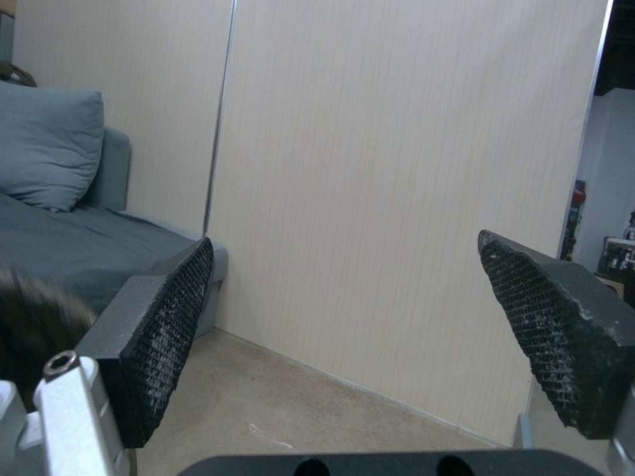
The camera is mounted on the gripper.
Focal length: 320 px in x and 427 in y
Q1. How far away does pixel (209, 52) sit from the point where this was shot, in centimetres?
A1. Depth: 128 centimetres.

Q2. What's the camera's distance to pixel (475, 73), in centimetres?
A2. Estimated at 98 centimetres.

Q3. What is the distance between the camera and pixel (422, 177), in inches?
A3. The camera is 43 inches from pixel (422, 177).

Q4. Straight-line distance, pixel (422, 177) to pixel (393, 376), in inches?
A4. Somewhere around 22 inches.

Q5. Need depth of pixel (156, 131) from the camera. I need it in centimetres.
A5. That's 140 centimetres.

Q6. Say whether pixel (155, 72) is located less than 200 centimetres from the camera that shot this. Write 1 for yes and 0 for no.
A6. 1

